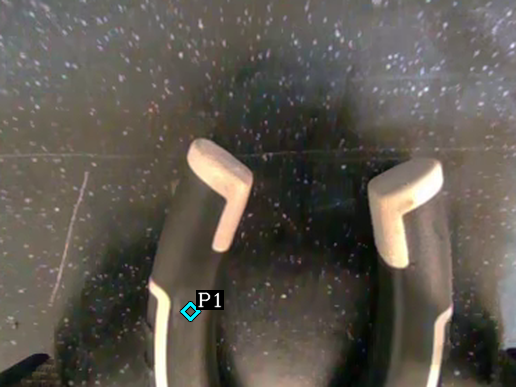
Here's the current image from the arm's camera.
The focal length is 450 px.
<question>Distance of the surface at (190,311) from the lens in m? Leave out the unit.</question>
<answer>0.084</answer>
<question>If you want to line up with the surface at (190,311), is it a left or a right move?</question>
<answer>left</answer>
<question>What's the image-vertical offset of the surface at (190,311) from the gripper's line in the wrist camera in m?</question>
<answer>0.022 up</answer>
